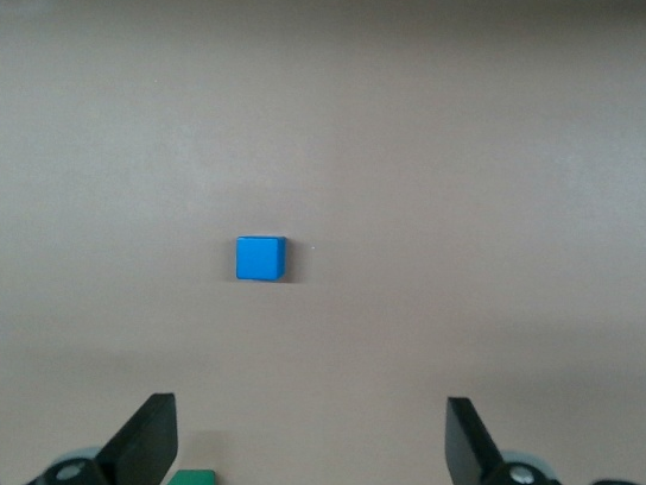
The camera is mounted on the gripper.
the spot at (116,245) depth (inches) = 23.9
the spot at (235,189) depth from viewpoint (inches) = 23.2
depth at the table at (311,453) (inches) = 23.4
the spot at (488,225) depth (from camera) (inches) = 22.1
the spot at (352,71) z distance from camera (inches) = 22.4
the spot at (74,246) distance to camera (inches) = 24.1
